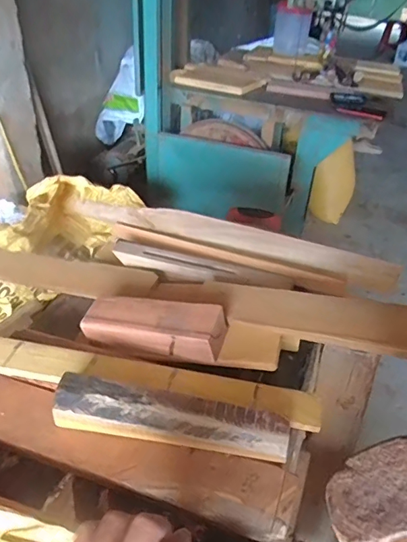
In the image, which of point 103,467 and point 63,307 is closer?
point 103,467

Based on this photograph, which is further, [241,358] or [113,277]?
[113,277]

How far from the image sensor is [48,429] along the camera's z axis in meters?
0.505

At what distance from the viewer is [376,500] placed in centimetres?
18.3

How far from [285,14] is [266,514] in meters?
2.075

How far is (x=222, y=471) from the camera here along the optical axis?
18.54 inches

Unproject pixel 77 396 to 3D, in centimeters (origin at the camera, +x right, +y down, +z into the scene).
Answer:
(-13.1, 13.2, 48.5)

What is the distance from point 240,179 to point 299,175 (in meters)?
0.383

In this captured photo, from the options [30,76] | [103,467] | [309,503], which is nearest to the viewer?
[103,467]

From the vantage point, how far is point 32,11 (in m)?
2.098

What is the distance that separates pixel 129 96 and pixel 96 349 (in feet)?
7.000

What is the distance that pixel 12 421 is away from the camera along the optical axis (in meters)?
0.515

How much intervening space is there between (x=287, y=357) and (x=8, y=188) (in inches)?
54.51

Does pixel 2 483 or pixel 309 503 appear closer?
pixel 2 483

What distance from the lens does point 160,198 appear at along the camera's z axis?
2252 millimetres

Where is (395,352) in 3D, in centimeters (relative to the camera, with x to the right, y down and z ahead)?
(21.9, 9.3, 51.1)

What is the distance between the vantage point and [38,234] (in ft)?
4.517

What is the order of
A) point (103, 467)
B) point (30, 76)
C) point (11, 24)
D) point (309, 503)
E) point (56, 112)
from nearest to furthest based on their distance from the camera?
point (103, 467) < point (309, 503) < point (11, 24) < point (30, 76) < point (56, 112)

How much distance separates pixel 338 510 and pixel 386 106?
1.550 metres

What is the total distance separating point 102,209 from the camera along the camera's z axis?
83.2 centimetres

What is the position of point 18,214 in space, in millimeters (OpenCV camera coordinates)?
(-599, -183, 1524)

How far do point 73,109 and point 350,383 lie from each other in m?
2.123

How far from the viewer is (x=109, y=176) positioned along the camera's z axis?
7.192ft
